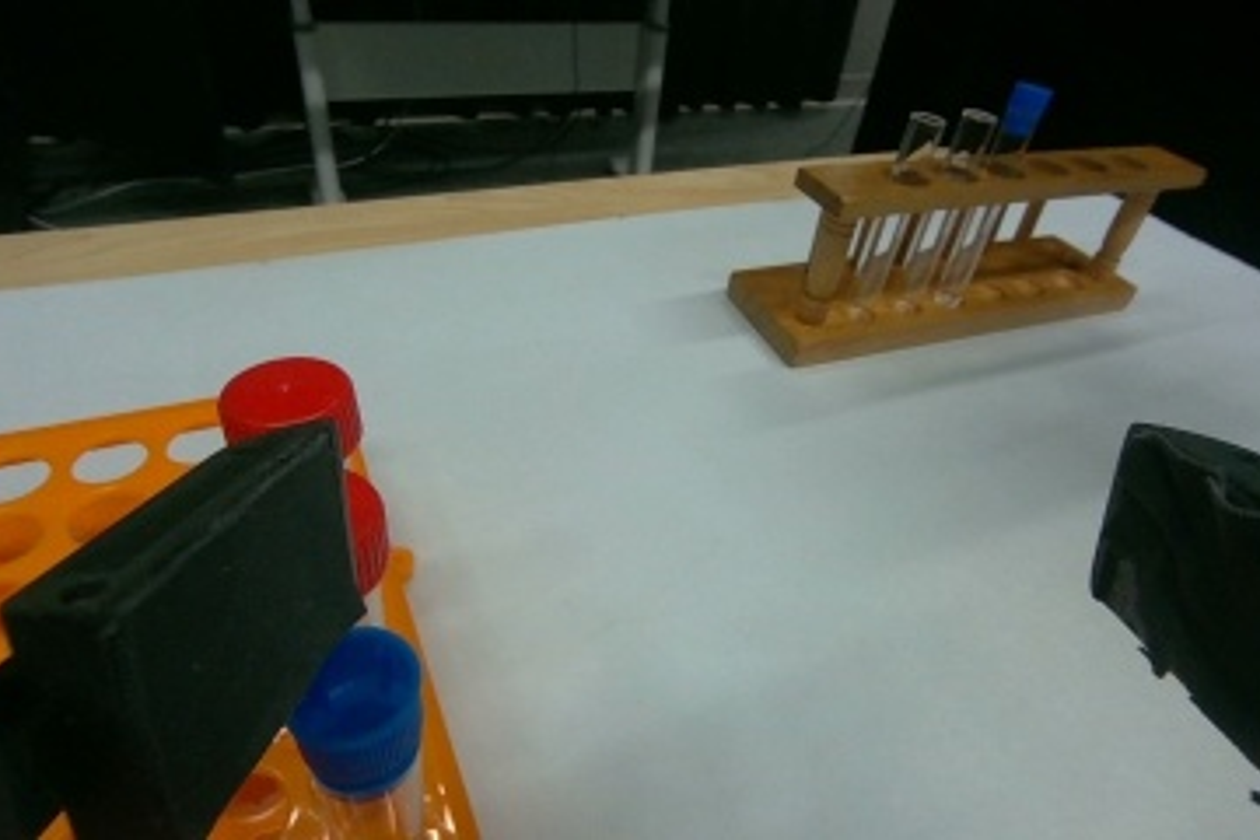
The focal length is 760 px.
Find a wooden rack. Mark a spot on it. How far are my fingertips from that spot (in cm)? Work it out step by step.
Where the fingertips would meet: at (715, 472), depth: about 11.4 cm
Wooden rack: at (1041, 285), depth: about 42.9 cm
Ahead = object depth - fingertip depth = 42.9 - 11.4 = 31.5 cm
Right of the fingertips: about 21.2 cm
Down from the fingertips: about -8.5 cm
Straight-line distance = sqrt(ahead^2 + right^2 + down^2) = sqrt(31.5^2 + 21.2^2 + (-8.5)^2) = 38.9 cm
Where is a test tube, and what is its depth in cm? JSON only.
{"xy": [883, 236], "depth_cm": 37.4}
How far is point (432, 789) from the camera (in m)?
0.151
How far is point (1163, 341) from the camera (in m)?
0.426
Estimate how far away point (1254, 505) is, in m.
0.067
